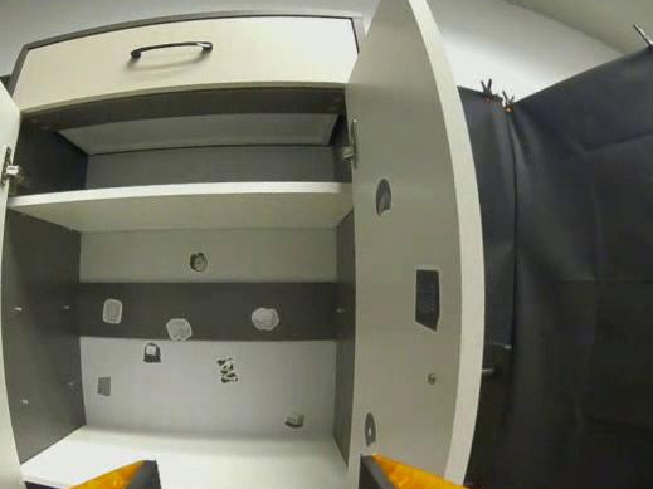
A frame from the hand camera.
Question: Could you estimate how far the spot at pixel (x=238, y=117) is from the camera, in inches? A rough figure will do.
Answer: 11 in

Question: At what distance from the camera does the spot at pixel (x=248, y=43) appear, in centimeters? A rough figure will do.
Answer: 24 cm

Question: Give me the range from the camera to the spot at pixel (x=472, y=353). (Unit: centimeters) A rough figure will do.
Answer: 10 cm

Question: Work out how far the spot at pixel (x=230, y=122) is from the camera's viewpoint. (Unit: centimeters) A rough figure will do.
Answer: 30 cm

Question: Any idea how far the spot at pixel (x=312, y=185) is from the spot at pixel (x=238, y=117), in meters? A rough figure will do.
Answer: 0.10 m

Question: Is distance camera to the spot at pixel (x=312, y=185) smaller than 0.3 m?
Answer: Yes

